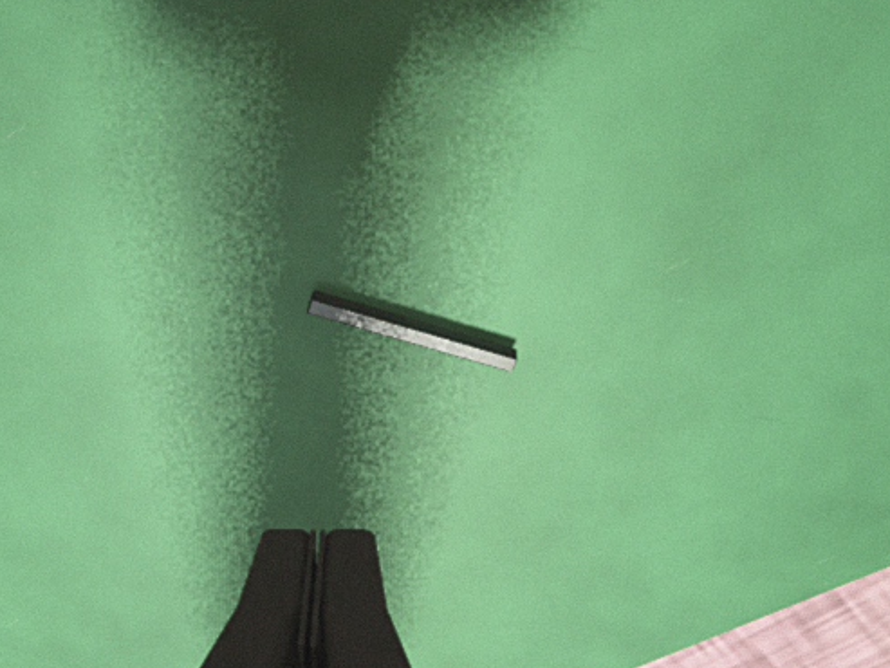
Lateral offset, tool tip to the driver bit?
Right: 0.025m
Lateral offset, tool tip to point (421, 661)?
Right: 0.036m
Lateral offset, tool tip to point (587, 511)?
Right: 0.099m
remaining fingertip advance to the driver bit?
Roughly 0.106m
